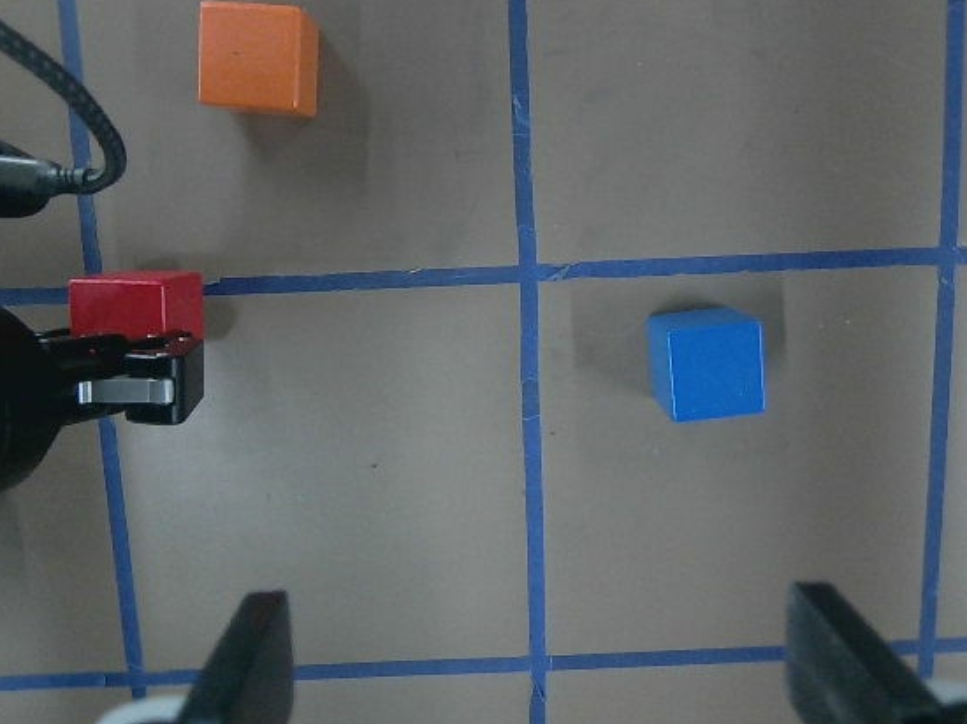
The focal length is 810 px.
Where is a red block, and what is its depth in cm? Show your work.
Pixel: (139, 303)
Edge pixels: (71, 304), (203, 304)
Apparent size = 203 - 71 = 132 px
Physical size: about 6.5 cm
Depth = focal length * physical size / apparent size = 810 * 6.5 / 132 = 39.9 cm
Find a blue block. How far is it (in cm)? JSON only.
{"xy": [705, 354], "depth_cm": 41.6}
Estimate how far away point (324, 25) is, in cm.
44.1
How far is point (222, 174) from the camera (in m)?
0.453
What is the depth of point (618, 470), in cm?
47.8
